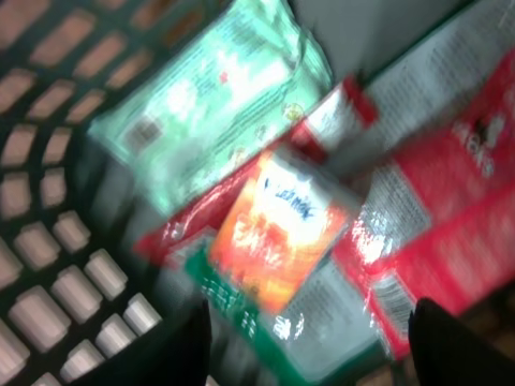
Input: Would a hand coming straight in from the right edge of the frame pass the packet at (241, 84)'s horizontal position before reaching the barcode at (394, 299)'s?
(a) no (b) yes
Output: a
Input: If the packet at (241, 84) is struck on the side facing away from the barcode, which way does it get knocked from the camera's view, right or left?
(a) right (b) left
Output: a
